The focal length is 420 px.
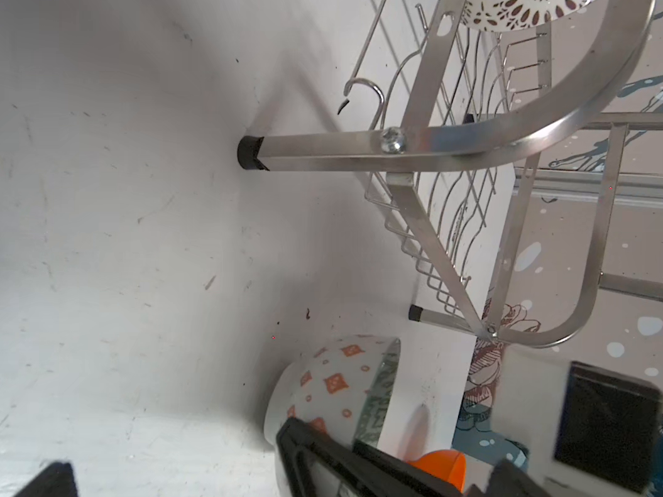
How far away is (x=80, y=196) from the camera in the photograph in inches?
5.55

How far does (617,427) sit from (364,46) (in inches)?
9.59

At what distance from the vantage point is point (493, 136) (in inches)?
5.94

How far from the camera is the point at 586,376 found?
153mm

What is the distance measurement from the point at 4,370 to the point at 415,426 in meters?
0.50

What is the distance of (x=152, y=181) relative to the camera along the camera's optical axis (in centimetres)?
16.7

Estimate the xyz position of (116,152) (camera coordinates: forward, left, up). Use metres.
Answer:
(0.151, 0.082, 0.034)

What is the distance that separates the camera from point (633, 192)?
831 mm

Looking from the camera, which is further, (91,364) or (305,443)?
(305,443)

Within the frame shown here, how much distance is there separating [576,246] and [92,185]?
886 mm

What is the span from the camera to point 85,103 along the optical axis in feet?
0.45

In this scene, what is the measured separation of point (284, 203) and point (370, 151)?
0.09 metres

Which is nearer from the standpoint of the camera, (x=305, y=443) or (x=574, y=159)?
(x=305, y=443)

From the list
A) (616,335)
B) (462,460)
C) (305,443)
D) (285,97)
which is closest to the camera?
(305,443)

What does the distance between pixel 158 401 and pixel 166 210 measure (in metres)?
0.08

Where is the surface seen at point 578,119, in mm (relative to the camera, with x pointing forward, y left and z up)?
(145, -77, 39)

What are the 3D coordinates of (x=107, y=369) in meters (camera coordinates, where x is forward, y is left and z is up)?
(0.162, 0.091, -0.046)

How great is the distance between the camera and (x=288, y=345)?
0.28 metres

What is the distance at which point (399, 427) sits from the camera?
49.7cm

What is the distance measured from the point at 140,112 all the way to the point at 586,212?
0.90 m

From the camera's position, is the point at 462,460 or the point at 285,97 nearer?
the point at 285,97

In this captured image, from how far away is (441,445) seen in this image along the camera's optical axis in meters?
0.69

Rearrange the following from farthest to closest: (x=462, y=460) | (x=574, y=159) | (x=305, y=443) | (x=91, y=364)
(x=574, y=159) → (x=462, y=460) → (x=305, y=443) → (x=91, y=364)
